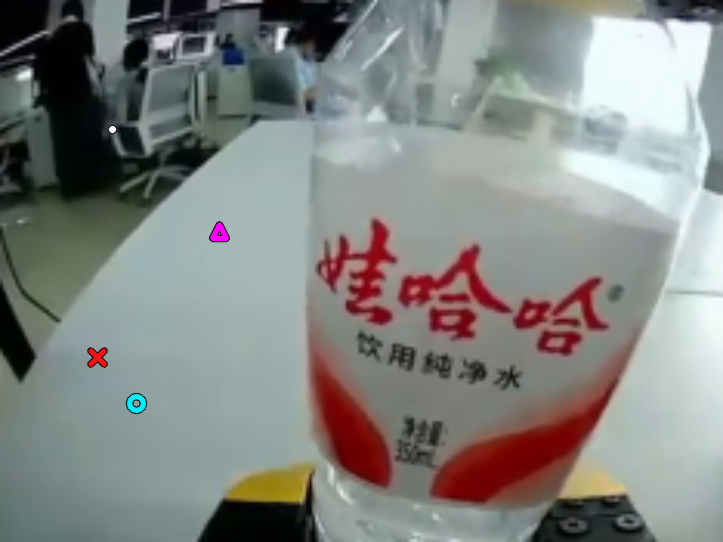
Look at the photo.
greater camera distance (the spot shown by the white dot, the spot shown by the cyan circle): The spot shown by the white dot.
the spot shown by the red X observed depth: 19cm.
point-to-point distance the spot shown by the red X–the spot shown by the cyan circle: 5cm.
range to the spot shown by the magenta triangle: 33cm.
